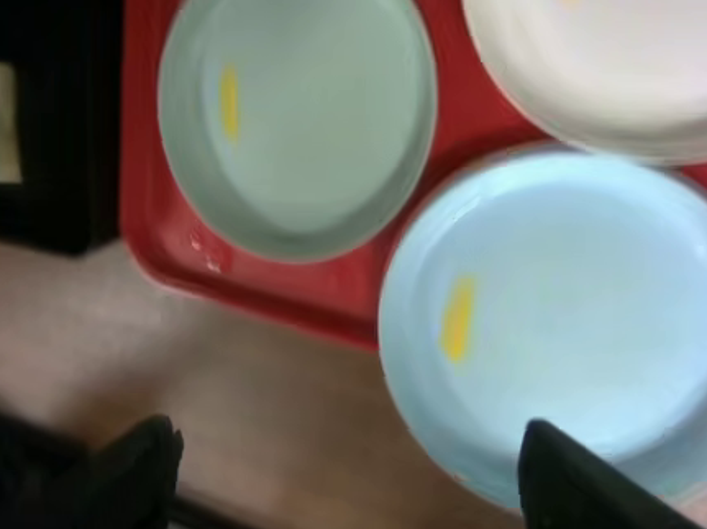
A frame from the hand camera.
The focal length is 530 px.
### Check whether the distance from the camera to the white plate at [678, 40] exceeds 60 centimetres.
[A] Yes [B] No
[B] No

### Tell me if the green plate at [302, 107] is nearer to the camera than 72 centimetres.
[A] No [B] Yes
[B] Yes

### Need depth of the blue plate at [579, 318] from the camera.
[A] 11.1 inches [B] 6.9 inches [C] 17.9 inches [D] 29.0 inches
[A] 11.1 inches

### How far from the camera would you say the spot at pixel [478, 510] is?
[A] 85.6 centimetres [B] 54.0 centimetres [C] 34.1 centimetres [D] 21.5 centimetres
[C] 34.1 centimetres

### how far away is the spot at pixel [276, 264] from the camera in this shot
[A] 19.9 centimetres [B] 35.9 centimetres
[B] 35.9 centimetres

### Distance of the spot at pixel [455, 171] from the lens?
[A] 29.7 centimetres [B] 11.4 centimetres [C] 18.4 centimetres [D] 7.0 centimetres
[A] 29.7 centimetres

